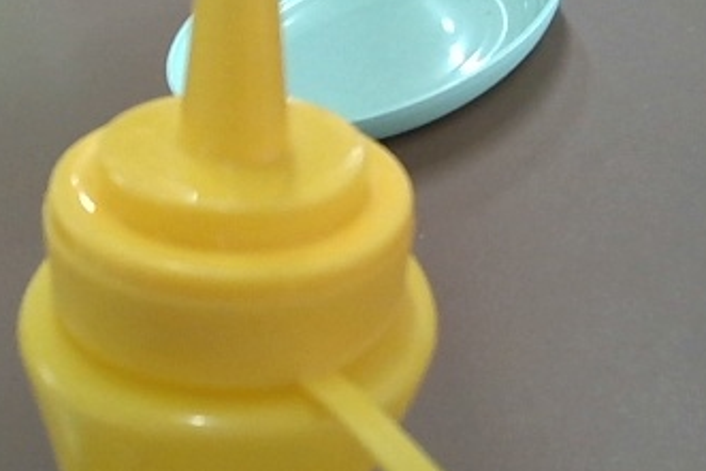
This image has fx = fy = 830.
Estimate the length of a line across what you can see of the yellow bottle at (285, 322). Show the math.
Actual span ≈ 4.0 cm
Opposite edges: (45, 205), (416, 387)
Apparent span = √((416 − 45)² + (387 − 205)²) = 413 px
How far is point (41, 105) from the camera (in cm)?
49.1
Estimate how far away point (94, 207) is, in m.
0.077
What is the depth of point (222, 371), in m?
0.075
